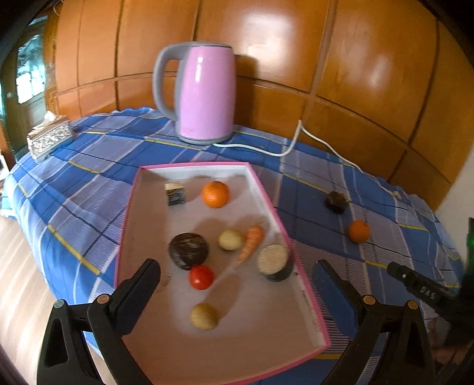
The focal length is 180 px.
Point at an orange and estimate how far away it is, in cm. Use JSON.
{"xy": [214, 194], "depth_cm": 24.2}
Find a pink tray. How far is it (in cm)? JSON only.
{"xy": [272, 328], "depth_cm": 15.2}
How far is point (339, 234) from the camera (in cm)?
27.2
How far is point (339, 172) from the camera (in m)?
0.425
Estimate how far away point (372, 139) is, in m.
0.430
